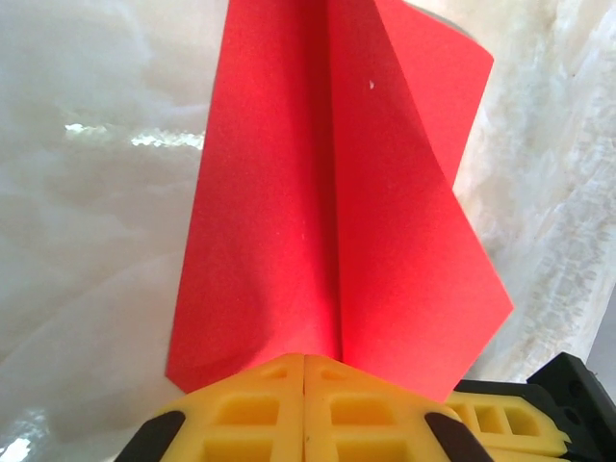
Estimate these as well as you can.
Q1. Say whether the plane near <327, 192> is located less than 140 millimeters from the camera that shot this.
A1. Yes.

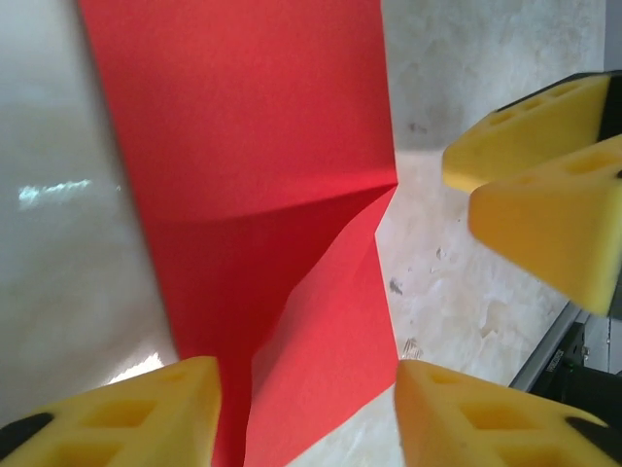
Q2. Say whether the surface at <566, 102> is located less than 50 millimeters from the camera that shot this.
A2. No.

